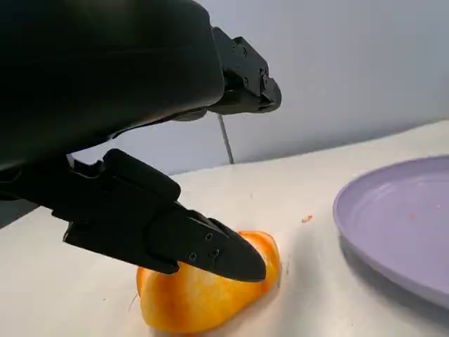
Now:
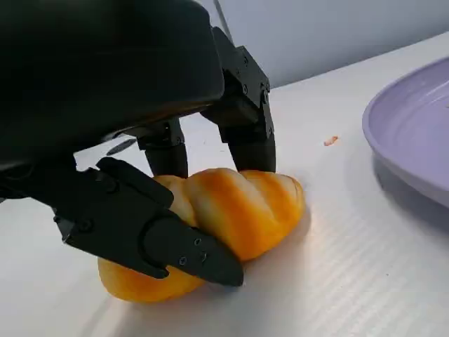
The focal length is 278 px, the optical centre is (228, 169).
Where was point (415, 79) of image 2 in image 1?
[370, 178]
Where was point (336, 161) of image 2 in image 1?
[311, 236]
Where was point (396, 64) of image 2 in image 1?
[356, 157]
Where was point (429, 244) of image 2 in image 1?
[379, 308]
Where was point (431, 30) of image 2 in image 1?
[381, 133]
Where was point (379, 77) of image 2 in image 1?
[344, 167]
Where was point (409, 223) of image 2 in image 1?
[366, 291]
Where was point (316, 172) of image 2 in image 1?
[295, 244]
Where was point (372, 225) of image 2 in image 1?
[340, 292]
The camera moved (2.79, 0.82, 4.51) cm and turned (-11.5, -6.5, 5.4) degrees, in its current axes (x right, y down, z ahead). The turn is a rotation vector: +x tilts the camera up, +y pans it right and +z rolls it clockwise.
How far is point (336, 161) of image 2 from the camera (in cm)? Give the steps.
Same point in image 1: (311, 236)
Lens distortion: small
With the camera's turn undone = (311, 236) rotated by (11.5, 6.5, -5.4) degrees = (348, 171)
Disparity in x = 348 - 336 = 12 px
Pixels from centre = 348 - 228 = 120 px
Depth = (focal length × move right - pixels from centre × move ahead) / disparity = (278 × 2.79 - 120 × 4.51) / 12 = (775.62 - 541.2) / 12 = 234.42 / 12 = 19.5 cm
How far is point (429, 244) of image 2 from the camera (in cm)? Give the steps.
Same point in image 1: (379, 308)
Lens distortion: small
With the camera's turn undone = (379, 308) rotated by (11.5, 6.5, -5.4) degrees = (420, 235)
Disparity in x = 420 - 429 = -9 px, too small to triangulate
Estimated depth ≈ 11.0 cm
